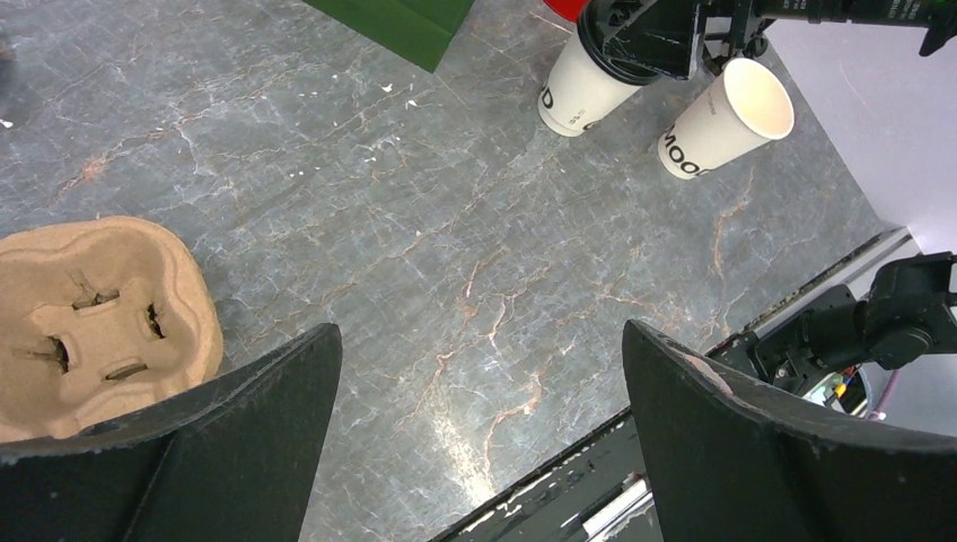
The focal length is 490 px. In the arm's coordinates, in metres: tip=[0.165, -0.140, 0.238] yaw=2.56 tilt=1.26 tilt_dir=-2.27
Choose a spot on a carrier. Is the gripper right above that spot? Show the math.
Carrier: pixel (96, 322)
Where the gripper would land: (369, 403)
Offset right in the picture ≈ -0.166 m
Offset up in the picture ≈ 0.038 m
Picture right, in the arm's axes = (cos(yaw), sin(yaw)) = (cos(2.56), sin(2.56)) = (-0.836, 0.549)
Picture up, in the arm's axes = (-sin(yaw), cos(yaw)) = (-0.549, -0.836)
Move = offset right × picture right + offset up × picture up = -0.166 × (-0.836, 0.549) + 0.038 × (-0.549, -0.836) = (0.118, -0.123) m
Goal = tip + move = (0.165, -0.140) + (0.118, -0.123) = (0.283, -0.263) m
Length of the move = √(0.118² + (-0.123)²) = 0.170 m
Lined up (within 0.02 m)? 0.170 ≥ 0.02, so no
